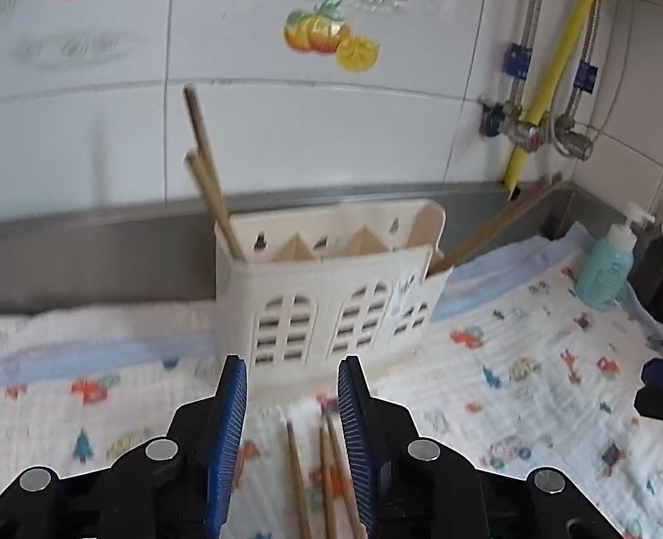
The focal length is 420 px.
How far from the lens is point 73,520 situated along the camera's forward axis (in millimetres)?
60

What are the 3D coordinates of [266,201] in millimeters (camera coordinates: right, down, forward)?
(-60, -63, 388)

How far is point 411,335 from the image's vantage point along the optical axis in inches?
14.96

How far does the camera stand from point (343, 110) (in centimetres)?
39.2

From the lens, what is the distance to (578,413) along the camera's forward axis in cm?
36.9

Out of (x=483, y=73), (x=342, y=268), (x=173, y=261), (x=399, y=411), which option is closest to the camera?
(x=399, y=411)

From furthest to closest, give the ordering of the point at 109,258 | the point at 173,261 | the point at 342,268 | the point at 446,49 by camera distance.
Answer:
1. the point at 446,49
2. the point at 173,261
3. the point at 109,258
4. the point at 342,268

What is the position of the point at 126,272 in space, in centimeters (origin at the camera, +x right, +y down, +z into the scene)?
(-18.3, 0.4, 34.9)

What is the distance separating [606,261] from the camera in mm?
513

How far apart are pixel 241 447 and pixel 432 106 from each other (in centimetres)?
38.9

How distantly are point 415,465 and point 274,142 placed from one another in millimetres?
348

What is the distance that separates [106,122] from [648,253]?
722 mm

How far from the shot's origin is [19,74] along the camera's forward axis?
9.20 inches

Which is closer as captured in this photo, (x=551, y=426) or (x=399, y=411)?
(x=399, y=411)

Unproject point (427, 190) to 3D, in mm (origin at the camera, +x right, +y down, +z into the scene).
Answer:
(112, -91, 478)

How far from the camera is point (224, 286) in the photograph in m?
0.279

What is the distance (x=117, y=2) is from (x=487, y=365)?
472 mm

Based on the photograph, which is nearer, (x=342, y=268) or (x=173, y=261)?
(x=342, y=268)

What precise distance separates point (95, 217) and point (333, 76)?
0.249 metres

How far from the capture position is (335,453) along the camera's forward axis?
0.304 m

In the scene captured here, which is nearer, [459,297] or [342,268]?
[342,268]

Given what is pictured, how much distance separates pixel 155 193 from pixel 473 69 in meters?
0.371

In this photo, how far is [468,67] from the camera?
42.7cm
